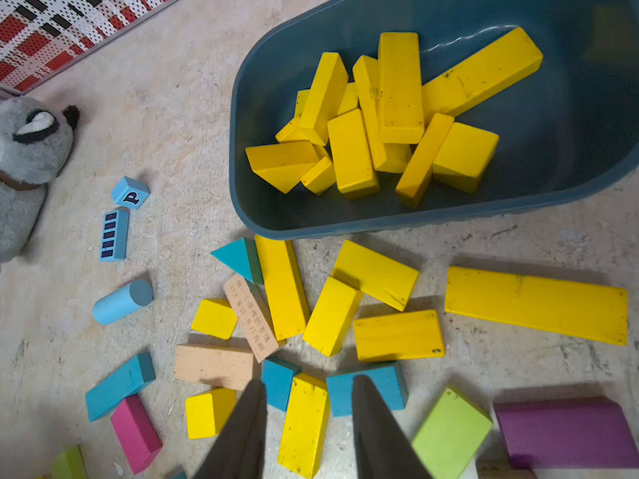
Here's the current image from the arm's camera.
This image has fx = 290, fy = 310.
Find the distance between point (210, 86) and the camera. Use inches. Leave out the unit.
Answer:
13.7
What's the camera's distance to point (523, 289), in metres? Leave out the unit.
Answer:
0.188
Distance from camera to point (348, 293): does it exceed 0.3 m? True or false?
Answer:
false
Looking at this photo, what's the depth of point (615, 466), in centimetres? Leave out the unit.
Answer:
16.2
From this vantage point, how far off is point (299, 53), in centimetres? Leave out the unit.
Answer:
24.8
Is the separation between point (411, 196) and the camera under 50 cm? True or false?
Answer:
true
